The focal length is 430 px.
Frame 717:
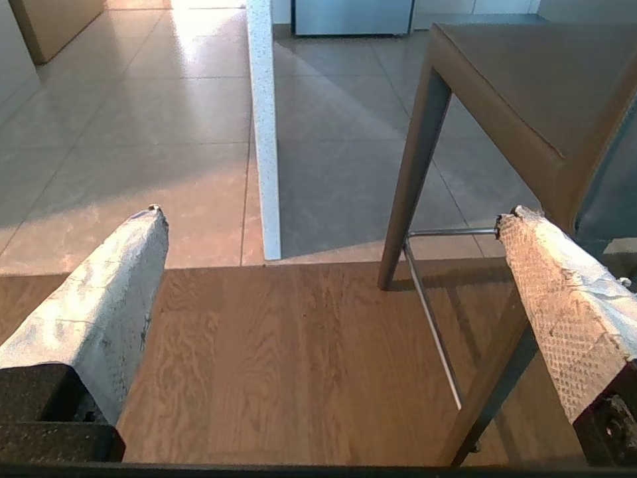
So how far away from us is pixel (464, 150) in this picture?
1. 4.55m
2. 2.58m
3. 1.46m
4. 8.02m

3. 1.46m

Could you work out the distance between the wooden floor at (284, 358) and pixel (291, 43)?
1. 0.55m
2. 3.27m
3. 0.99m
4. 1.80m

4. 1.80m

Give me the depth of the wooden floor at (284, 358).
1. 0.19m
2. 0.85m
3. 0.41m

2. 0.85m

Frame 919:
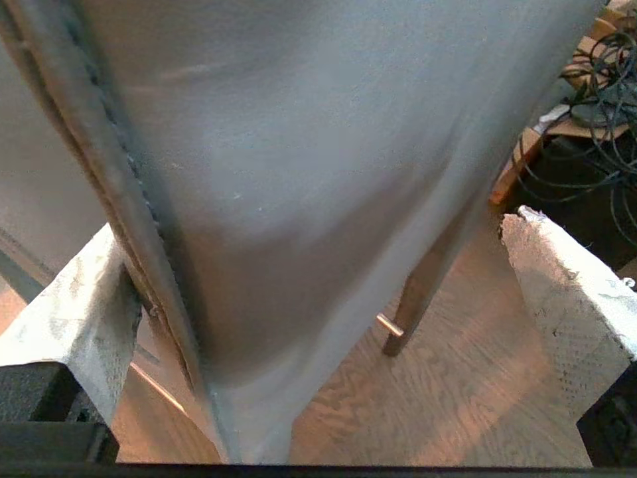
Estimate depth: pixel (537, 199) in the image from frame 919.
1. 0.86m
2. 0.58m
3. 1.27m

1. 0.86m

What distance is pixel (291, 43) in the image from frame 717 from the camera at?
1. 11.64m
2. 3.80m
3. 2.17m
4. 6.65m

3. 2.17m

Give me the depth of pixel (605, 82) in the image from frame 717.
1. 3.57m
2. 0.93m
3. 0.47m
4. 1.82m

3. 0.47m

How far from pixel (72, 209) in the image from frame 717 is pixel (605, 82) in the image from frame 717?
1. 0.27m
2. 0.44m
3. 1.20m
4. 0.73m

3. 1.20m

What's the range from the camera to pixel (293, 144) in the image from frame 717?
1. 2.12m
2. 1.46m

2. 1.46m

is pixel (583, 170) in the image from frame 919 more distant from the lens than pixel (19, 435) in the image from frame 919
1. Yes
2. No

1. Yes

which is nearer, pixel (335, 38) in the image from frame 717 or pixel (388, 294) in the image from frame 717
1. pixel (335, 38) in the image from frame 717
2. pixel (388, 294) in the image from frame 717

2. pixel (388, 294) in the image from frame 717

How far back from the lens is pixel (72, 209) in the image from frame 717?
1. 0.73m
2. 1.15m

2. 1.15m

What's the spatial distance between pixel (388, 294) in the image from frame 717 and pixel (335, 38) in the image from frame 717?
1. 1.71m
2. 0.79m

1. 1.71m

